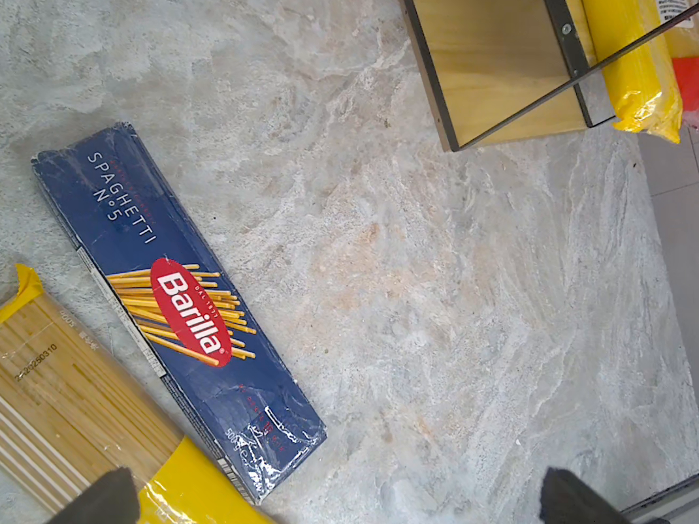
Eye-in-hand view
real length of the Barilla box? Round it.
0.27 meters
